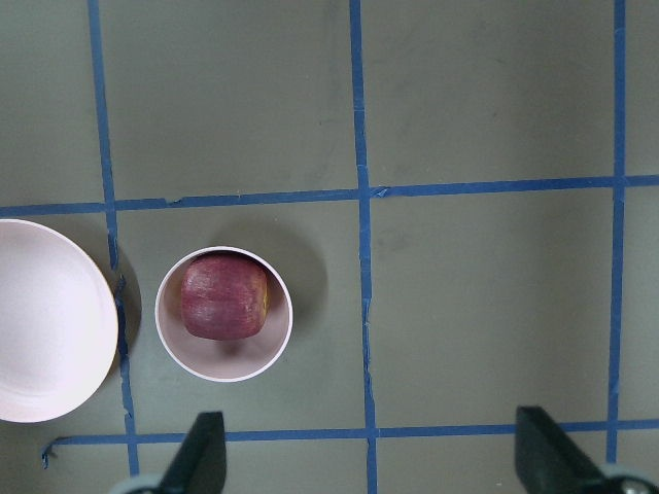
Along the viewing direction, how far away is the apple seen at (x=226, y=297)?
Answer: Depth: 401 mm.
From the spot at (x=37, y=226), how far is the spot at (x=65, y=477)?
Answer: roughly 263 mm
camera to the bowl seen at (x=206, y=366) distance pls
Answer: The bowl seen at (x=206, y=366) sits about 431 mm away.
900 mm — is the spot at (x=66, y=66) closer than that to the camera? (Y/N)
Answer: Y
Estimate the true distance between the apple seen at (x=226, y=297) and the bowl seen at (x=206, y=366).
Answer: Close to 76 mm.
